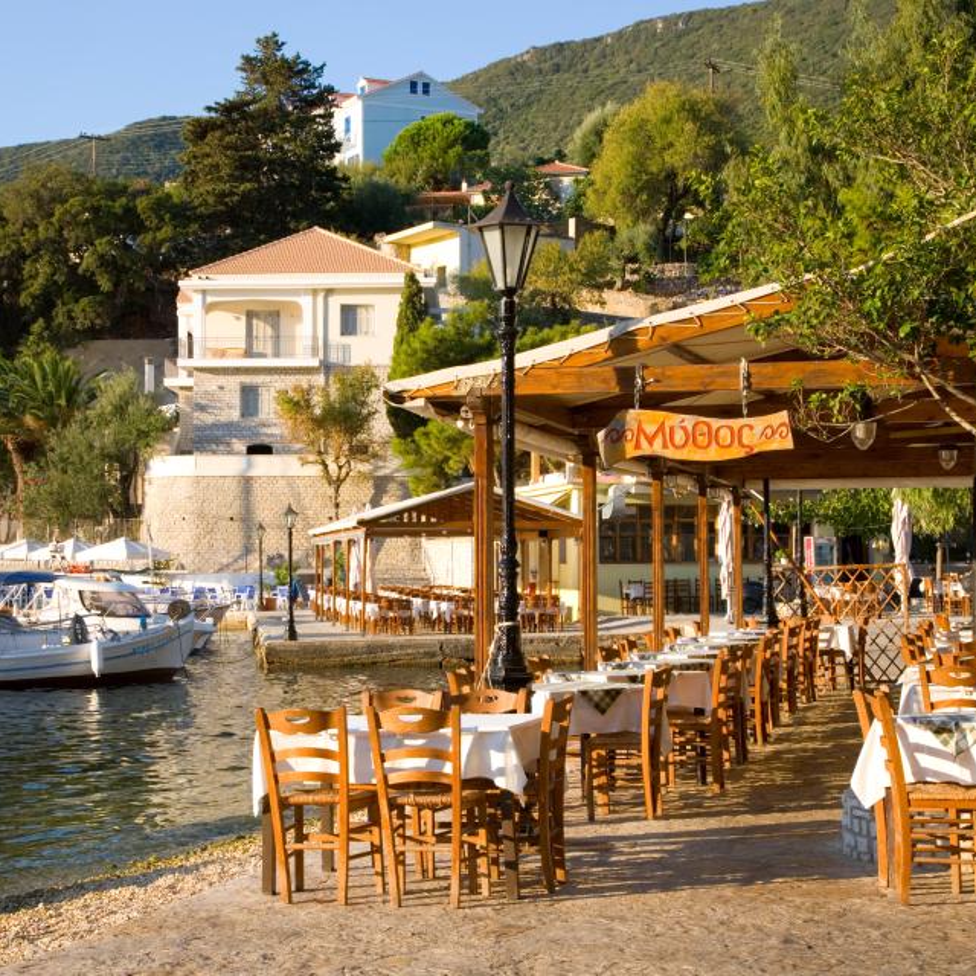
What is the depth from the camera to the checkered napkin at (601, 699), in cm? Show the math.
Edges: (577, 695), (625, 691)
Actual size across the line of sight ≈ 28.4 cm
Apparent size = √((625 − 577)² + (695 − 691)²) = 48 px
Focal length ≈ 1620 px
Distance from the camera = focal length × actual size ÷ apparent size = 1620 × 28.4 ÷ 48 = 958.5 cm
